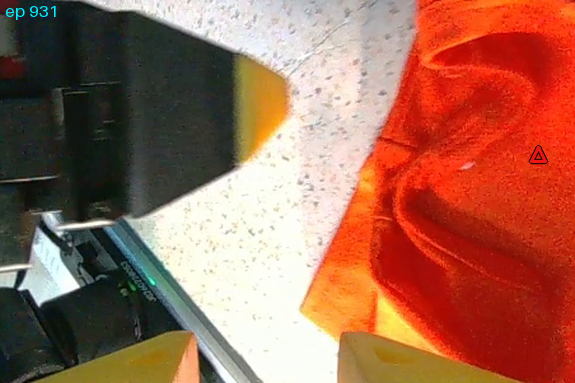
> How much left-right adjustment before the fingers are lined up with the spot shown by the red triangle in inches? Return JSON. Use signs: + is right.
{"right_in": 3.8}
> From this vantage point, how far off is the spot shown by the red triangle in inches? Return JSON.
{"result_in": 6.9}
